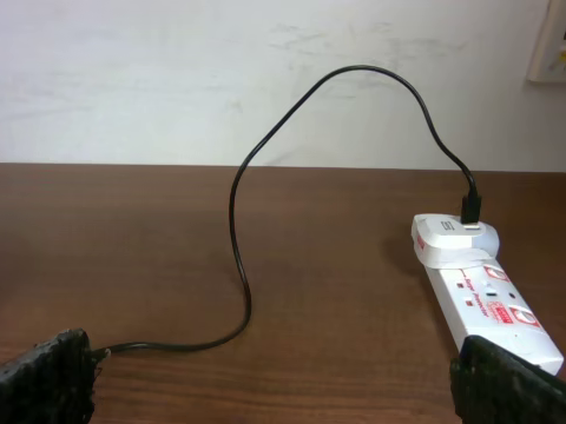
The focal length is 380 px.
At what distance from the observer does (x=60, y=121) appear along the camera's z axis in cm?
59.7

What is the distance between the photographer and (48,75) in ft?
1.845

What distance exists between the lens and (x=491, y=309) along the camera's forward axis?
309 millimetres

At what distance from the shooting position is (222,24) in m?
0.524

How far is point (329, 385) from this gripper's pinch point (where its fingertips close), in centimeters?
20.8

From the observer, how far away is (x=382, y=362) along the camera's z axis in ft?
0.974

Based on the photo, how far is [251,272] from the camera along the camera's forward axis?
1.283 feet

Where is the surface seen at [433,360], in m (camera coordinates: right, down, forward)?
(0.117, 0.116, 0.298)

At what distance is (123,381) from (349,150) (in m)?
0.458

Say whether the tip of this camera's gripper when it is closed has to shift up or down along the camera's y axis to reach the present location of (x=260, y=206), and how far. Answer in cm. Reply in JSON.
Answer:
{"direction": "up", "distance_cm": 4.2}

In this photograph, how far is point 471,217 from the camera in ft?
1.166

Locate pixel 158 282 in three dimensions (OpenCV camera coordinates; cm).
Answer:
(-12.2, 6.9, 37.5)

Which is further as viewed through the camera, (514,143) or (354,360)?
(514,143)

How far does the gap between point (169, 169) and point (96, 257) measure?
0.782 ft

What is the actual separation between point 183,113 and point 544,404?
587 mm

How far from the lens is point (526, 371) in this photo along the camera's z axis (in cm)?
7.3

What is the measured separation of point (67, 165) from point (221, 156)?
25.7 cm

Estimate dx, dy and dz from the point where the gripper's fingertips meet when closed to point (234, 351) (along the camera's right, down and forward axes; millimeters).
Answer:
(-37, 77, 209)

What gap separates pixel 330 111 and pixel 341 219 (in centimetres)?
18.9

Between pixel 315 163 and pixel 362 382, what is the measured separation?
39.9 centimetres

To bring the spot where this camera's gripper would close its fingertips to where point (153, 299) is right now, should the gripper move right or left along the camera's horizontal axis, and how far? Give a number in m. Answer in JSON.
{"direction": "left", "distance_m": 0.118}

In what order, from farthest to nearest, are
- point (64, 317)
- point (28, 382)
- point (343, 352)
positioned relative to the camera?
point (64, 317)
point (343, 352)
point (28, 382)

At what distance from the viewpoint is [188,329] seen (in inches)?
12.73

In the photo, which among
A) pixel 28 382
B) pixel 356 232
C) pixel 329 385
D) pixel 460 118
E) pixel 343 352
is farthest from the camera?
pixel 460 118

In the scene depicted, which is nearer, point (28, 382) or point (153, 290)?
point (28, 382)

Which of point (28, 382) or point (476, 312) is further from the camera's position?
point (476, 312)

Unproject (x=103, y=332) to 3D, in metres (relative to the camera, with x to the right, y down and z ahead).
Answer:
(-0.151, 0.102, 0.318)
